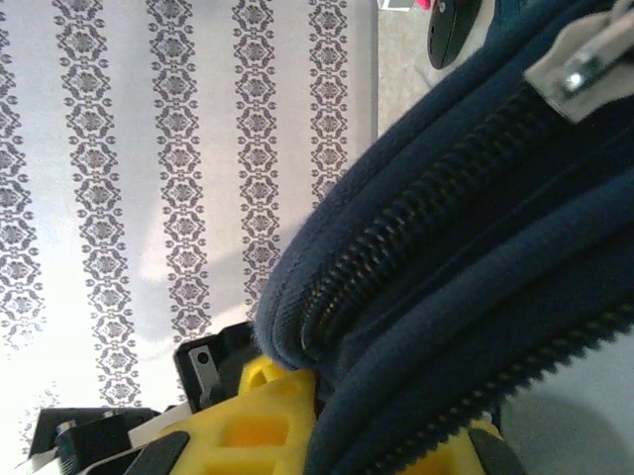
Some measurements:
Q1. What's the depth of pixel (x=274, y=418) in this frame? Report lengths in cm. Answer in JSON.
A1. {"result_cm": 7.0}

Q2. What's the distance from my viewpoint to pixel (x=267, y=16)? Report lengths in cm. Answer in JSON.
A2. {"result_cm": 66.2}

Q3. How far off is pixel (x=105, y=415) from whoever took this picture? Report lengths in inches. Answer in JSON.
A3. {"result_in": 8.3}

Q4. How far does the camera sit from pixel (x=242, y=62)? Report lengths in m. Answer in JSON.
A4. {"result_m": 0.665}

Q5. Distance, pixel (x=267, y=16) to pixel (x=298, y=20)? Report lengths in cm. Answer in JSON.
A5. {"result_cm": 5.4}

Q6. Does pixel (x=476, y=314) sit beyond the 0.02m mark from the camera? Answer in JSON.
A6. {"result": true}

